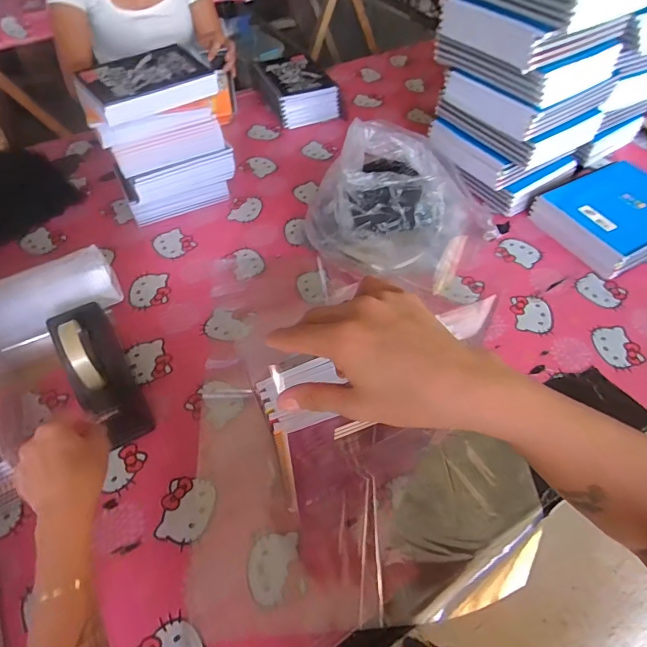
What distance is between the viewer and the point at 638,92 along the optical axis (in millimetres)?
1128

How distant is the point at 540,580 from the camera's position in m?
1.404

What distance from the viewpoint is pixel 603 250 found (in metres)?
0.824

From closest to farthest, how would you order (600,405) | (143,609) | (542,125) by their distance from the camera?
(143,609), (600,405), (542,125)

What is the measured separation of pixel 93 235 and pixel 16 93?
1.596 m

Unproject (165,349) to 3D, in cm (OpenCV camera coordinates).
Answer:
(-26.4, 4.3, 72.5)

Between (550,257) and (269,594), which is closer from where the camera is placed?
(269,594)

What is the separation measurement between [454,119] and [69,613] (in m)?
0.995

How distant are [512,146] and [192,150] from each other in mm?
616

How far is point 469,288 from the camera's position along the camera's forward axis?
2.671ft

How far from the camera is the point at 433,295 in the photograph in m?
0.807

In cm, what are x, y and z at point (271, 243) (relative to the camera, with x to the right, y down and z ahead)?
(-10.5, -16.1, 88.1)

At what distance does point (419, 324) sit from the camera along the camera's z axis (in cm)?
27.2

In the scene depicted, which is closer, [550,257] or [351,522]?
[351,522]

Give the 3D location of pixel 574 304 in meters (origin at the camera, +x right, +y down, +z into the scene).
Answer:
(0.465, -0.036, 0.813)

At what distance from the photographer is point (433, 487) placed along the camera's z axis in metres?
0.601

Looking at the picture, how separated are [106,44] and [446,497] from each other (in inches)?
52.23

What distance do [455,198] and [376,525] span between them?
600 mm

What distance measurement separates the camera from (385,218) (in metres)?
0.788

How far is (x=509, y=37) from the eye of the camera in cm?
71.1

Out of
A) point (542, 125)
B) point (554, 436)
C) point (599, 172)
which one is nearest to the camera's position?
point (554, 436)

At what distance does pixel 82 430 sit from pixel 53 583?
0.148m

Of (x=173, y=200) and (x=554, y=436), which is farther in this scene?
(x=173, y=200)
